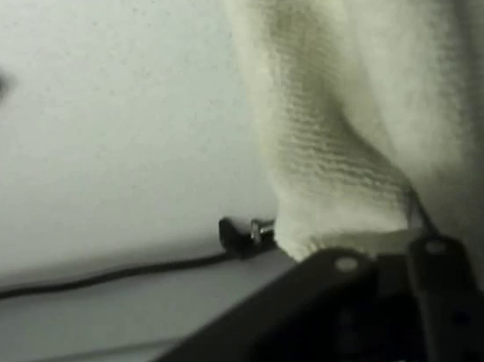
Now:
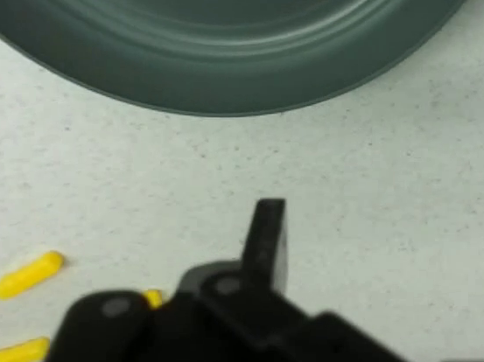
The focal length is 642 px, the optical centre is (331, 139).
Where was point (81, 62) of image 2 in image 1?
out of view
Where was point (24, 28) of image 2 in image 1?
out of view
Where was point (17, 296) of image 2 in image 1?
hidden
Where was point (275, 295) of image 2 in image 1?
on the gripper
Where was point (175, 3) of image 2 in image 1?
out of view
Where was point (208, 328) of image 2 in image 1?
on the gripper
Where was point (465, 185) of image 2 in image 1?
out of view
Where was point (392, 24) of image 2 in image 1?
out of view
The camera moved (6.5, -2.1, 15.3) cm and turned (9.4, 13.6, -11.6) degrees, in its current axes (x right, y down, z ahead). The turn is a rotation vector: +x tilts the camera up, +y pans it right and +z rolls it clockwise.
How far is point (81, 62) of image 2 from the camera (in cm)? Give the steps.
In image 1: out of view, so can't triangulate
Depth ~ 30.5 cm
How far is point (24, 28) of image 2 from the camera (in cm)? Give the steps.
In image 1: out of view, so can't triangulate
Depth ~ 29.1 cm
